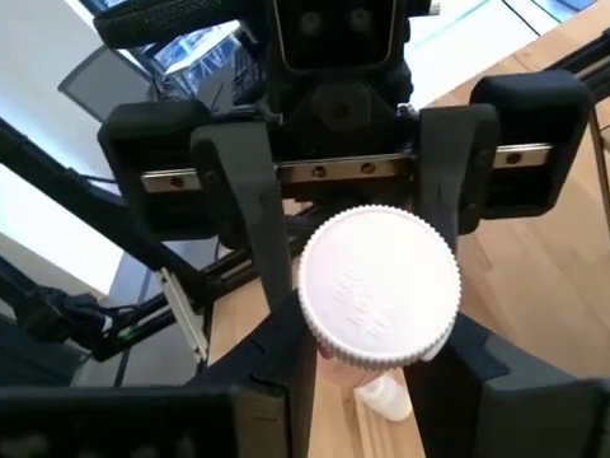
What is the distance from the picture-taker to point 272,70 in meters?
0.15

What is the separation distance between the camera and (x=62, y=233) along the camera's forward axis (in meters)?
2.87

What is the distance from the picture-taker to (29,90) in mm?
2816

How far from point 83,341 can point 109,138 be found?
72.2 centimetres

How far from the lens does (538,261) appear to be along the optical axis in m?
0.41

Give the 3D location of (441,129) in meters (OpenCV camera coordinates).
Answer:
(0.046, -0.033, 0.135)

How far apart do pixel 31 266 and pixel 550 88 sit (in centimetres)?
318.2

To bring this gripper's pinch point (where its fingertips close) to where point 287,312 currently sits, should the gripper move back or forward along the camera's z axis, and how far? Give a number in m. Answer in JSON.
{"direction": "back", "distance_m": 0.022}

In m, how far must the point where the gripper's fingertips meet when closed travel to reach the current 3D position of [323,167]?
0.06

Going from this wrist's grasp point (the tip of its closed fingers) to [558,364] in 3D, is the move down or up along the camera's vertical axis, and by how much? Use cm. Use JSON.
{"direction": "down", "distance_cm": 9.8}

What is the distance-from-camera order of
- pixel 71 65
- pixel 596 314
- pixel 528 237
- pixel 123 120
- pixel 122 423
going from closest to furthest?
pixel 122 423 → pixel 123 120 → pixel 596 314 → pixel 528 237 → pixel 71 65

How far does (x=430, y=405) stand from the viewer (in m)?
0.08

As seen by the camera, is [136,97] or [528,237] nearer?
[528,237]

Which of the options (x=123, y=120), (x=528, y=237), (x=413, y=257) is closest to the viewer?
(x=413, y=257)

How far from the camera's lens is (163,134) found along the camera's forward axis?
0.496 ft

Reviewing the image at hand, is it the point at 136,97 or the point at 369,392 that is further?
the point at 136,97

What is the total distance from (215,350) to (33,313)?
1.068 feet

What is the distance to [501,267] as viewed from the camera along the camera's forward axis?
432 millimetres

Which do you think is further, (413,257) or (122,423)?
(413,257)

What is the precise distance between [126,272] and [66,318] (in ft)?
8.17

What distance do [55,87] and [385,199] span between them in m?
3.40

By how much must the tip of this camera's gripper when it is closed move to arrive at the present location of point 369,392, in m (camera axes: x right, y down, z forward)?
(0.043, 0.128, 0.258)

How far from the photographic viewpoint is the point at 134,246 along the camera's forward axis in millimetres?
607

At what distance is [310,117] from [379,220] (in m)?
0.09

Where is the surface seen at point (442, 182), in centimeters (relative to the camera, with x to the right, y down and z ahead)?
(4.4, -1.5, 13.0)

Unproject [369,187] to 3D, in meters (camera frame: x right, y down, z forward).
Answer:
(0.024, -0.016, 0.155)

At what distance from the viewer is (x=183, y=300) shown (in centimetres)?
64.5
